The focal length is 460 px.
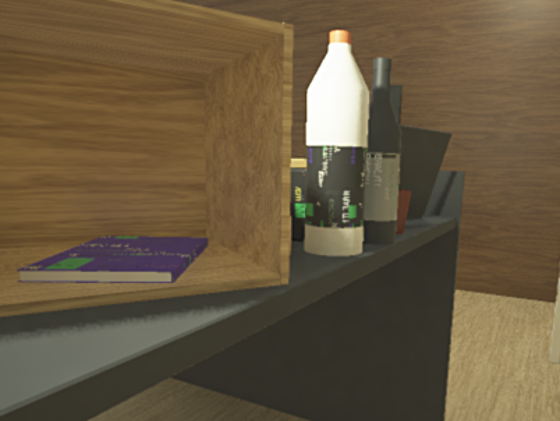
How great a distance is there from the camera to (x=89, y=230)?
66.4 centimetres

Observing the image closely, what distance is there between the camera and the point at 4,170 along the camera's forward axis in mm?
619

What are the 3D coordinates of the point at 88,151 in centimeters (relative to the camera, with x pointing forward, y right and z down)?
(65.5, -25.5, -7.8)

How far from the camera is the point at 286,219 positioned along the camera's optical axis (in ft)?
1.584

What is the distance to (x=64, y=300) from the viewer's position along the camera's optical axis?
403 millimetres

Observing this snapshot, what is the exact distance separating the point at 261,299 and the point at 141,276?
118 mm

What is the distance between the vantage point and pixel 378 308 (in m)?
1.348

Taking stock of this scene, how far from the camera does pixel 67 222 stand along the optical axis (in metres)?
0.652

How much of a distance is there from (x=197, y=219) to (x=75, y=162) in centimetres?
17.9

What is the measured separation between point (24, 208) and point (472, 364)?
1.889m

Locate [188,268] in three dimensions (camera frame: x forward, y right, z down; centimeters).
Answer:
(51.9, -10.0, 6.5)

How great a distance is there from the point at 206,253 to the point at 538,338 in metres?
2.262

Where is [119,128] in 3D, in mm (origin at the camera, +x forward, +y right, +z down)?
(669, -219, -110)

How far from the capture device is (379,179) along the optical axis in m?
0.739

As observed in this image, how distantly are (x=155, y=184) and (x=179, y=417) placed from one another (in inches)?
45.03

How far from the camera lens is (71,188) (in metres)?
0.651

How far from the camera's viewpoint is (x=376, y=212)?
74.4 centimetres

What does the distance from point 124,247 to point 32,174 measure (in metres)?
0.167
